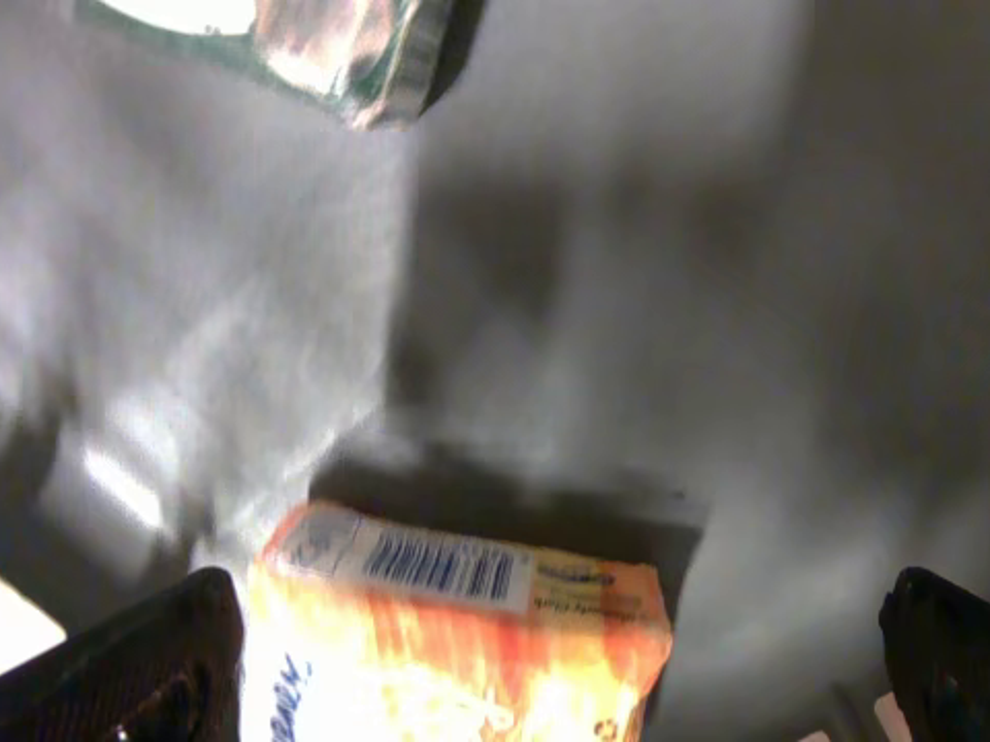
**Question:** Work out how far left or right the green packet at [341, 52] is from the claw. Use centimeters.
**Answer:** 3 left

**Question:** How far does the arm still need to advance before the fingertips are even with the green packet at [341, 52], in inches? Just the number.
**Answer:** 1

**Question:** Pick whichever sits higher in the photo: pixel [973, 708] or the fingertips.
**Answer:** the fingertips

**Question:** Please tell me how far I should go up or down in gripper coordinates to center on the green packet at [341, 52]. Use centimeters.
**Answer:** 7 up

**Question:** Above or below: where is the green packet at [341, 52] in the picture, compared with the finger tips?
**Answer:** above

